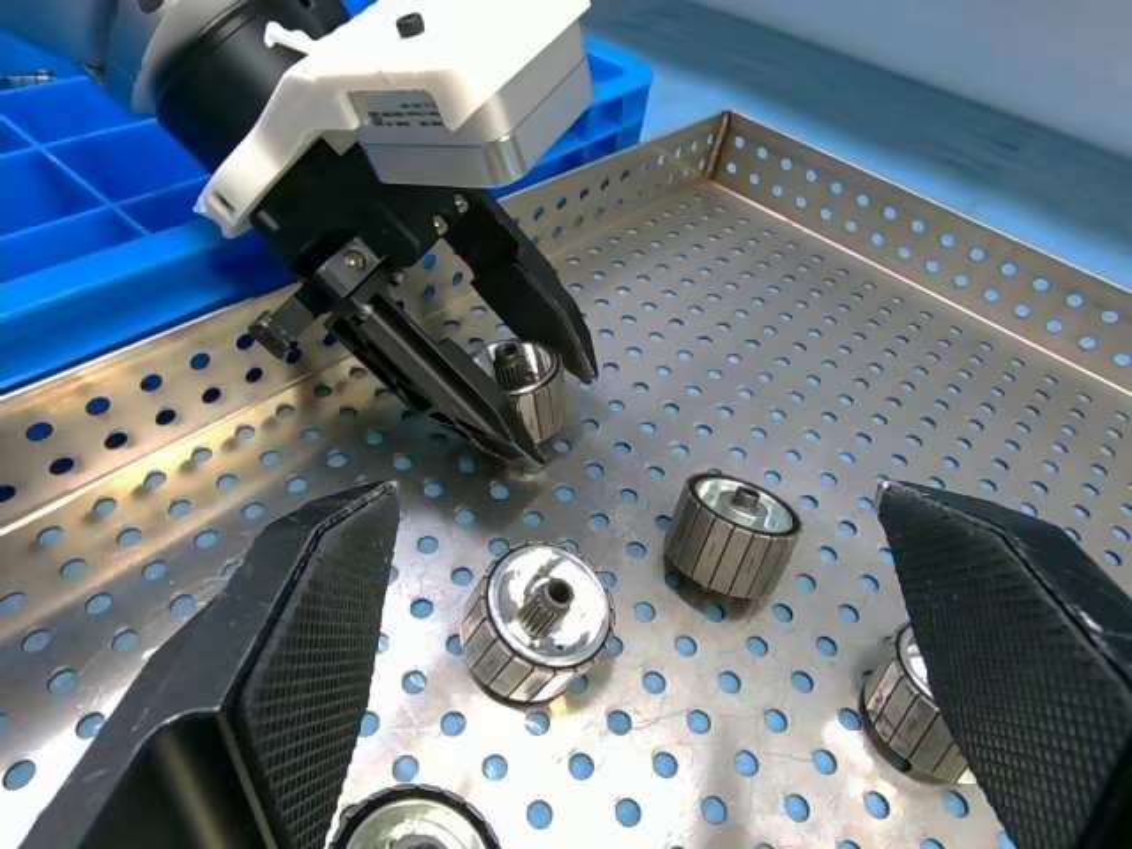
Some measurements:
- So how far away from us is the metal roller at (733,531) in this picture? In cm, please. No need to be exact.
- Somewhere near 19 cm.
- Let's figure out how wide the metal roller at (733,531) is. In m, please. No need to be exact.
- I'd put it at 0.03 m.
